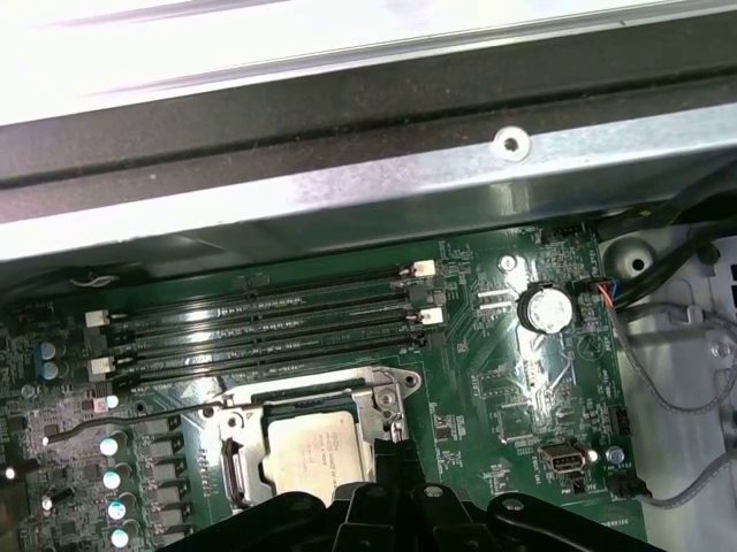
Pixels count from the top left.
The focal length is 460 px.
(1) I'd like to know the distance between the cpu cover at (382, 403) and the surface at (389, 524). (Unit: inches) Say it as you would aloud.
Solution: Four inches.
(2) I'm trying to figure out if the cpu cover at (382, 403) or the case wall at (344, 171) is closer to the camera. Which?
Solution: The case wall.
(3) What's the distance from my viewpoint to the surface at (389, 524)? (Unit: inches) Say it as you would aloud.
Solution: Four inches.
(4) what depth is the surface at (567, 526) at
(Unit: inches) Say it as you would aloud.
Solution: Four inches.
(5) In this picture, how far from the camera is the surface at (47, 446)? (Unit: inches) Say it as you would aloud.
Solution: Eight inches.
(6) I'd like the distance from the camera to the surface at (476, 492). (Unit: inches) Say it as you would aloud.
Solution: Eight inches.
